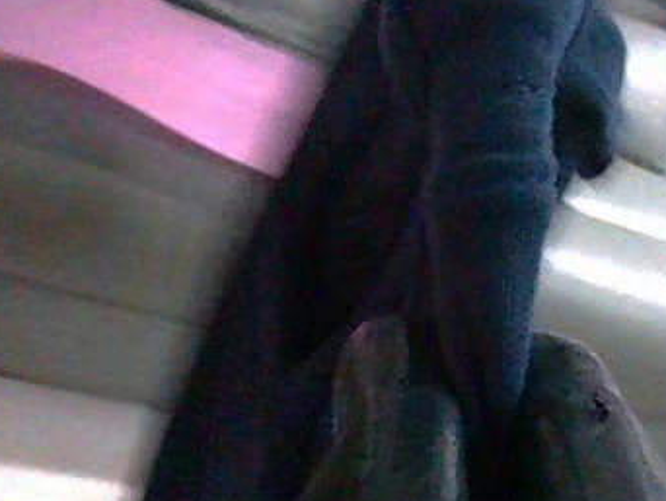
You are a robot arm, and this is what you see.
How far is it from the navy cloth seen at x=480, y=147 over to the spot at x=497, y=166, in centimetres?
0.3 centimetres
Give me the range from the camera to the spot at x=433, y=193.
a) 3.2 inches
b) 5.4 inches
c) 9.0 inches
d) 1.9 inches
a)
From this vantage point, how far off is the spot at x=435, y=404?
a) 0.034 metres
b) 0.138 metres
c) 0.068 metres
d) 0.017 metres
c)
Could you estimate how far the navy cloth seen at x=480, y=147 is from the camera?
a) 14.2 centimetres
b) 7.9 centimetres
b)
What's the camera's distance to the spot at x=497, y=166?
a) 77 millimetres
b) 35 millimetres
a)
